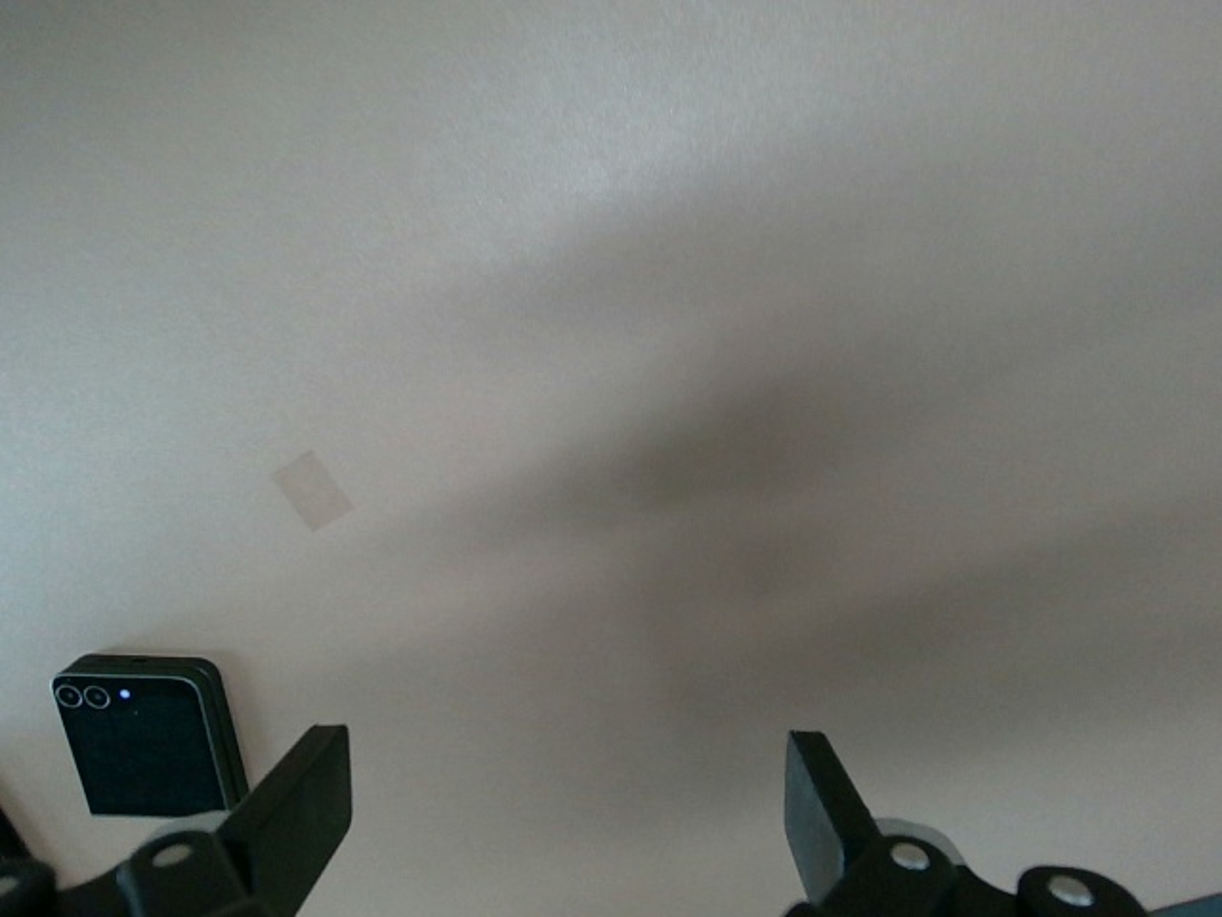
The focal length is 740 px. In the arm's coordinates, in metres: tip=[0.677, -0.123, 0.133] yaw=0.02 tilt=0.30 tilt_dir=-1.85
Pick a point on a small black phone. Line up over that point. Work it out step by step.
Small black phone: pixel (146, 717)
Going straight down, the gripper lands at: (622, 492)
Offset right in the picture ≈ -0.220 m
Offset up in the picture ≈ -0.110 m
Picture right, in the arm's axes = (cos(yaw), sin(yaw)) = (cos(0.02), sin(0.02)) = (1.000, 0.020)
Picture up, in the arm's axes = (-sin(yaw), cos(yaw)) = (-0.020, 1.000)
Move = offset right × picture right + offset up × picture up = -0.220 × (1.000, 0.020) + (-0.110) × (-0.020, 1.000) = (-0.218, -0.114) m
Target = tip + move = (0.677, -0.123) + (-0.218, -0.114) = (0.459, -0.237) m
Length of the move = √((-0.218)² + (-0.114)²) = 0.246 m
Lined up before the move (within 0.02 m)? 0.246 ≥ 0.02, so no
